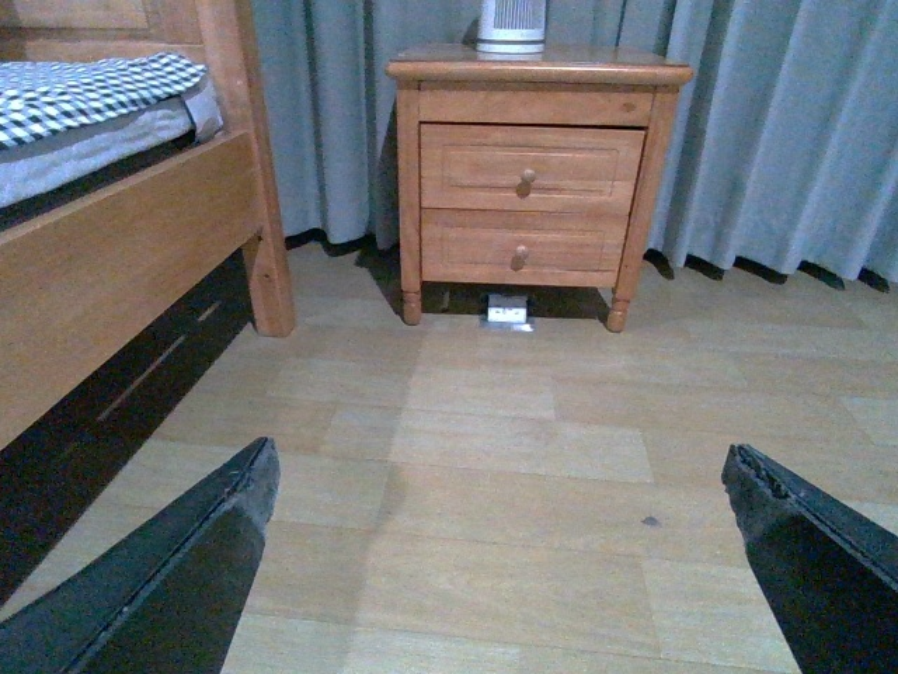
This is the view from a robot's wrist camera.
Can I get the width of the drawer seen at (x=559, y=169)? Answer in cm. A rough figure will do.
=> 14
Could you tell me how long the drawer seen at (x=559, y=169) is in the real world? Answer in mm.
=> 373
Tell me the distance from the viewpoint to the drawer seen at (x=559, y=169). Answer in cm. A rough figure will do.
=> 97
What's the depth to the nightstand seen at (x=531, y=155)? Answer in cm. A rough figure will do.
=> 96
